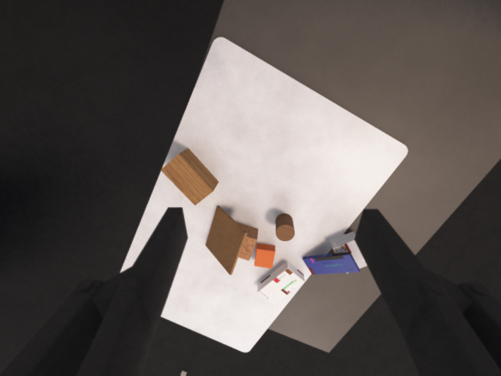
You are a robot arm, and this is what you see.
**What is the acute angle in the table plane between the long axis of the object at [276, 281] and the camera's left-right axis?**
48 degrees

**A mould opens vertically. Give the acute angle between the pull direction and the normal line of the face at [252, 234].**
89 degrees

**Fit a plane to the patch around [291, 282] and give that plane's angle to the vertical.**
90 degrees

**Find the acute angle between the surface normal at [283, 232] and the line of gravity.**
0 degrees

